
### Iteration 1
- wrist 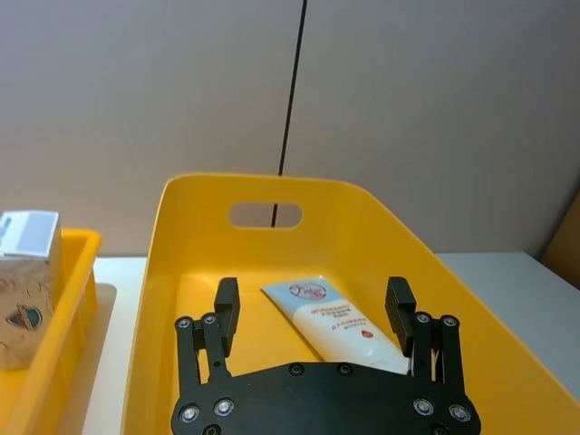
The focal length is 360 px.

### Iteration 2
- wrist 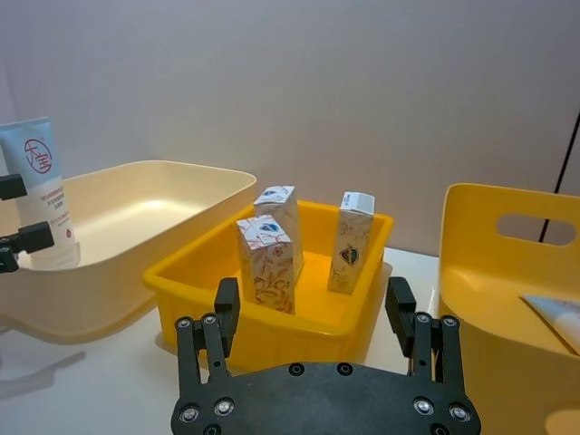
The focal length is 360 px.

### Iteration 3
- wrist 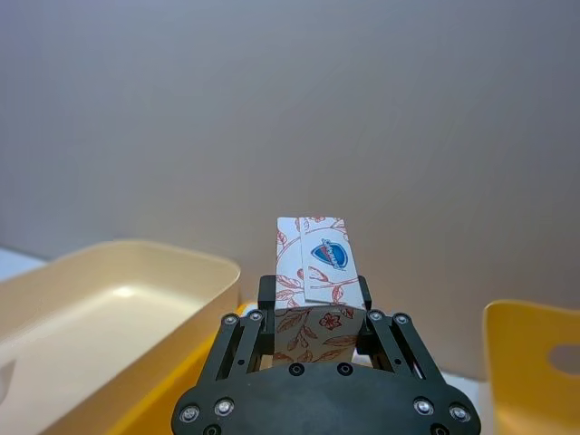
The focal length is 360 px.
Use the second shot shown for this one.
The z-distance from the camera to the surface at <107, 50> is sixty centimetres.
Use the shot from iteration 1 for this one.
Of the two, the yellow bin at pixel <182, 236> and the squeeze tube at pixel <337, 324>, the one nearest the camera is the squeeze tube.
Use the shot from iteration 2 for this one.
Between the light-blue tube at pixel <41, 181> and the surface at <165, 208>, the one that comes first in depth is the light-blue tube at pixel <41, 181>.
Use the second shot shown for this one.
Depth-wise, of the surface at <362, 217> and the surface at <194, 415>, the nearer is the surface at <194, 415>.
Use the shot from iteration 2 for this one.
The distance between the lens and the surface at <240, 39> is fifty centimetres.
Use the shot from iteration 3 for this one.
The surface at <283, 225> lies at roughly seventeen centimetres from the camera.
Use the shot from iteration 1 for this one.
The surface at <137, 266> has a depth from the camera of thirty-nine centimetres.
